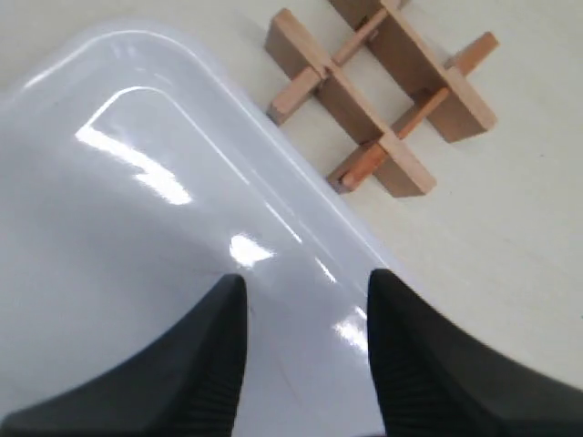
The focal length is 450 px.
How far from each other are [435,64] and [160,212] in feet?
0.341

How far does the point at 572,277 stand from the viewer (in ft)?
0.623

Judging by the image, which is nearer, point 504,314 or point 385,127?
point 385,127

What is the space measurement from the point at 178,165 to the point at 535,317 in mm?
155

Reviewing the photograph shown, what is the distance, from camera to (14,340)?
14.7cm

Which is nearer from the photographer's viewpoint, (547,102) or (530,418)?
(530,418)

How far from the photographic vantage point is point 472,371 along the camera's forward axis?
0.069 m

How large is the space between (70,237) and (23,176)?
0.082 feet

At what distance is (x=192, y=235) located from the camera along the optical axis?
0.159m

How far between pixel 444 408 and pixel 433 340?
17mm

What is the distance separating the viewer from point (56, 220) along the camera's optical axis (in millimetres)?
152

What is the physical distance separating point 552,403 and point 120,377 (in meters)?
0.060

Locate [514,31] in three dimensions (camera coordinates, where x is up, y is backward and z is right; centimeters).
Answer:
(6.9, -18.5, 9.1)

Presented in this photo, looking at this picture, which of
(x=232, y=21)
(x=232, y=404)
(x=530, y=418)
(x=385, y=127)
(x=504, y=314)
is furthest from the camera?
(x=504, y=314)

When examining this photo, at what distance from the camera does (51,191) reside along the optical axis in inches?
5.96

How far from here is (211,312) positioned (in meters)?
0.093

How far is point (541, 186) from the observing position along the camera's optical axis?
0.610 ft

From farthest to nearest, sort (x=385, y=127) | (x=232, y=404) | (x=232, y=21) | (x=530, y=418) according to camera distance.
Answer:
(x=232, y=21) → (x=385, y=127) → (x=232, y=404) → (x=530, y=418)

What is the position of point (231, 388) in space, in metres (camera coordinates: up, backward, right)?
(-0.041, -0.099, -0.013)

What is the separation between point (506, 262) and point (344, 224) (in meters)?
0.075

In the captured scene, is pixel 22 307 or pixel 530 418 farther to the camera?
pixel 22 307

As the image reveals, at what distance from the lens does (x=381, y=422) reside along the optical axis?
0.563 ft

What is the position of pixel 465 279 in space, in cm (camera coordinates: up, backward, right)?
(-3.2, -17.9, 6.9)
